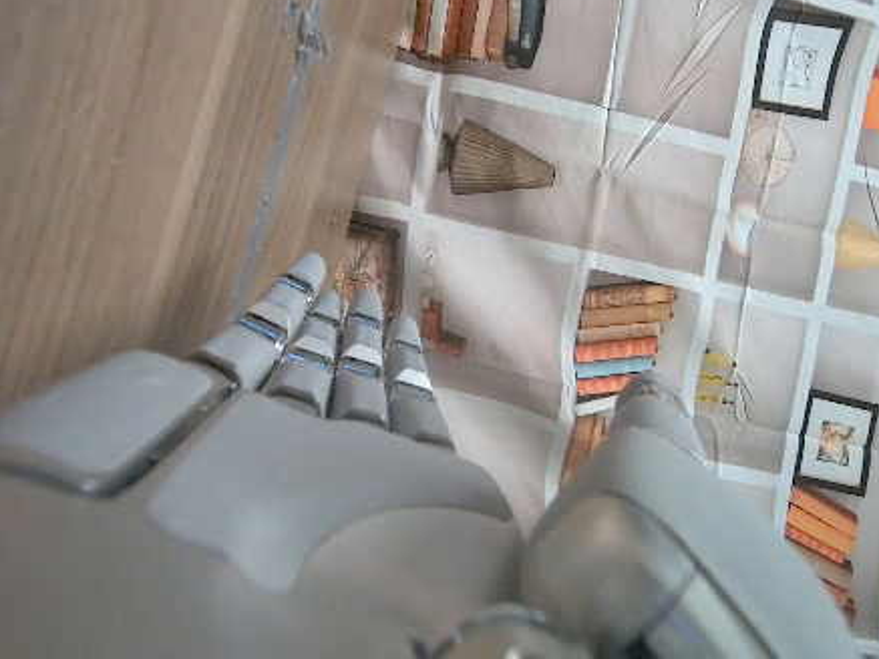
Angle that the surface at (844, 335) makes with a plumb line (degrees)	3
